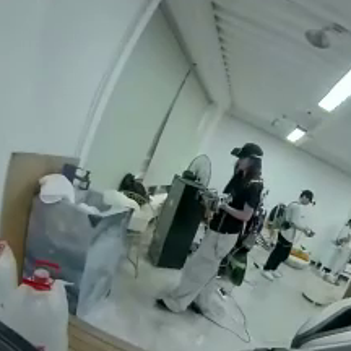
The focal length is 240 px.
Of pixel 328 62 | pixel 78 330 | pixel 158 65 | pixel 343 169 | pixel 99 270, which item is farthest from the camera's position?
pixel 343 169

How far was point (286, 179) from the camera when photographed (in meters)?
4.45

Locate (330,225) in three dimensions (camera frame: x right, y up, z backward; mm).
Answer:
(2895, -865, -3935)

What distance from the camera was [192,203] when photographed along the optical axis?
2.80 m

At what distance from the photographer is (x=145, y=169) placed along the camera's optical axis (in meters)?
3.82

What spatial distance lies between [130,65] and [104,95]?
0.65 metres

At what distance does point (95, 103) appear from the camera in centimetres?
195.7

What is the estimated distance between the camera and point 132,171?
3.47 metres

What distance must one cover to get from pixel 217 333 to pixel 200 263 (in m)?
0.65

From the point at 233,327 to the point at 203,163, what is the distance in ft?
8.00

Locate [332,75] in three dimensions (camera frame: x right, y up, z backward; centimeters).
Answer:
(166.7, 125.0, -241.3)

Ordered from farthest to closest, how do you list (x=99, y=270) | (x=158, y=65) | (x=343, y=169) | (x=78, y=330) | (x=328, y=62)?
(x=343, y=169)
(x=158, y=65)
(x=328, y=62)
(x=99, y=270)
(x=78, y=330)

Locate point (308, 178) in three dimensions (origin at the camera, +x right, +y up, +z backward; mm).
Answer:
(2519, 38, -4322)

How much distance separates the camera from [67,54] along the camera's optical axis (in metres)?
1.52

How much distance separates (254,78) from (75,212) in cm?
331.3

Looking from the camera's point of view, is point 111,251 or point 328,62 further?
point 328,62

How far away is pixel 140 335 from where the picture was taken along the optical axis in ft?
5.31

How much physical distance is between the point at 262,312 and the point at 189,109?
3454 mm

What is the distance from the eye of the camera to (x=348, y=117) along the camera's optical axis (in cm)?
300.1

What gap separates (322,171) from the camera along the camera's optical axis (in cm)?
422.3

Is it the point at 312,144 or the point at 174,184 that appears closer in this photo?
the point at 174,184

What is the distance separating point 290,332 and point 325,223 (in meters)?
2.68

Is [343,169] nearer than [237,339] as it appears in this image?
No
